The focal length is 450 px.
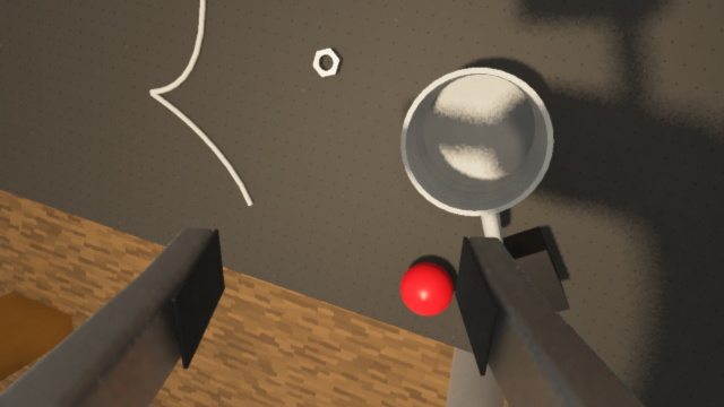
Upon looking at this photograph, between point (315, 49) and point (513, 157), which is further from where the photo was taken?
point (315, 49)

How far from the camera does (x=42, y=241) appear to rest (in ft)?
5.84

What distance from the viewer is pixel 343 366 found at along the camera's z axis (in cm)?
154.2

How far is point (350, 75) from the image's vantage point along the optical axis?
0.36 m

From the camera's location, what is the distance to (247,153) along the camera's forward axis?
40.2cm

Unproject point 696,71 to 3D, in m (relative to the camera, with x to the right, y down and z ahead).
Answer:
(0.221, -0.087, 0.295)

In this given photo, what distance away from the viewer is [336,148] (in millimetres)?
377

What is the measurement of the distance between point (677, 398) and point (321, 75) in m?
0.38

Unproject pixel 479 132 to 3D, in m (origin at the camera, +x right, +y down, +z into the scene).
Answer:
(0.089, -0.054, 0.339)

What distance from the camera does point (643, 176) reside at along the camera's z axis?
320mm

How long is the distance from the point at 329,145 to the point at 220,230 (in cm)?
14.3

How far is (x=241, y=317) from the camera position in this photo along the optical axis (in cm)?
160.6

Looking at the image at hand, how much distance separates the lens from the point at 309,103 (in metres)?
0.37

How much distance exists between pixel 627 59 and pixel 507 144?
0.10 metres

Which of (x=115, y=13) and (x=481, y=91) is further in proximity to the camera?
(x=115, y=13)

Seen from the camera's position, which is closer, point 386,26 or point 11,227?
point 386,26

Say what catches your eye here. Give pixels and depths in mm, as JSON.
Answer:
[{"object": "nut", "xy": [320, 59], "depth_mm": 355}, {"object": "ball", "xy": [427, 288], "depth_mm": 344}, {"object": "mug", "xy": [477, 144], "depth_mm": 341}]

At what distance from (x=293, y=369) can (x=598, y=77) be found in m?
1.52
